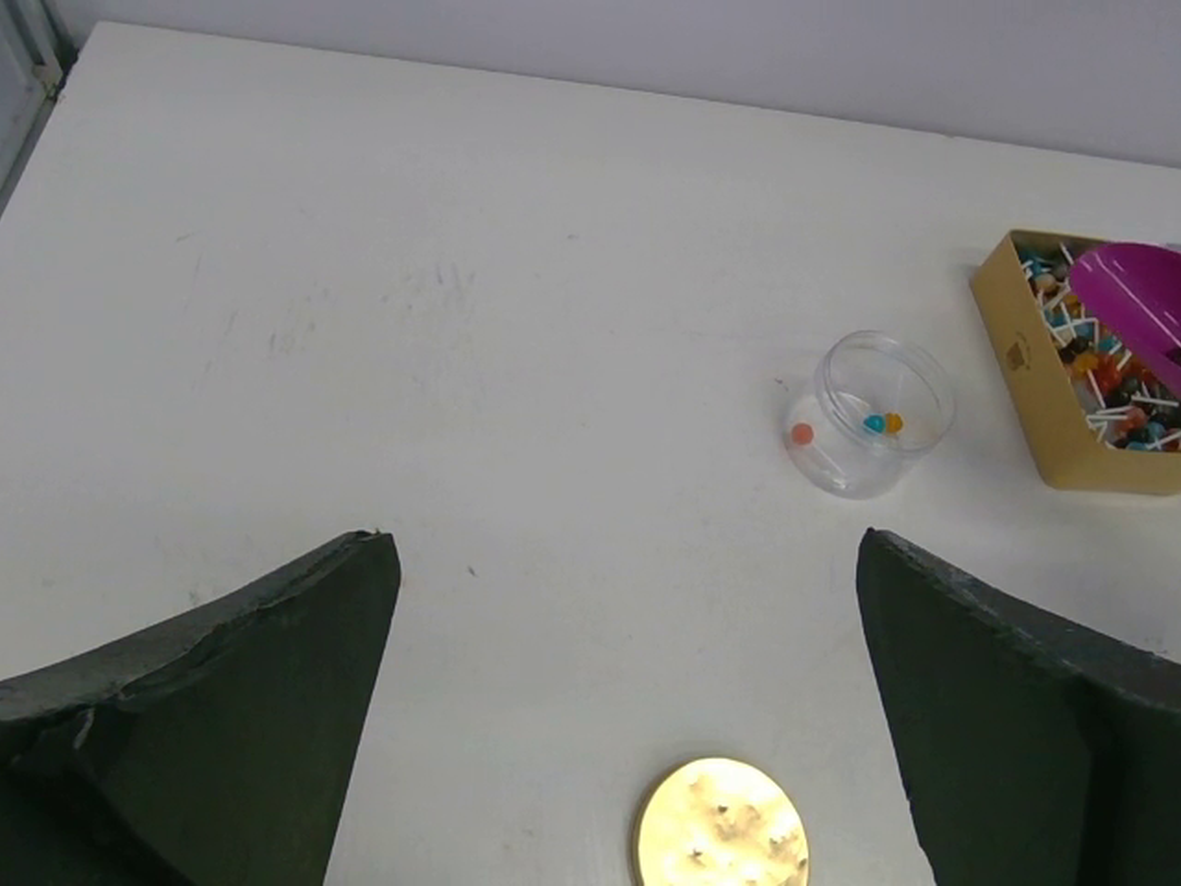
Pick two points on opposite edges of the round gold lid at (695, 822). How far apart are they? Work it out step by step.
Physical span ≈ 7.7 cm
Opposite edges: (639, 822), (799, 822)
Span in pixels = 799 - 639 = 160 px
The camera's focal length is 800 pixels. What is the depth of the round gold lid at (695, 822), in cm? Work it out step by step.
Depth = focal length × physical span / span in pixels = 800 × 7.7 / 160 = 38.5 cm
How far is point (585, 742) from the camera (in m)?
0.386
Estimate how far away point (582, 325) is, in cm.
52.3
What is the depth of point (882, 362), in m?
0.508
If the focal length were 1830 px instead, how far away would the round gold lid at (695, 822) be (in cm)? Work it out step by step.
Depth = focal length × physical span / span in pixels = 1830 × 7.7 / 160 = 88.1 cm
